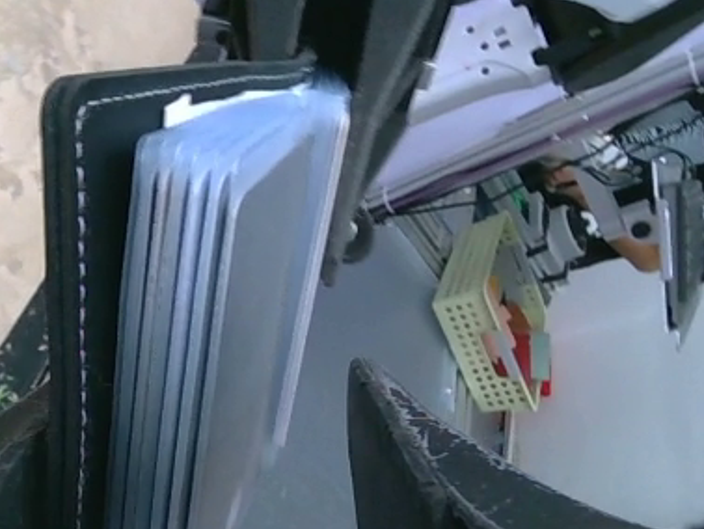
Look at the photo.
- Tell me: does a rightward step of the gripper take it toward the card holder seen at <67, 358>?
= No.
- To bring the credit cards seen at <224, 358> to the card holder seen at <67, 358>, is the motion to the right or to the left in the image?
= left
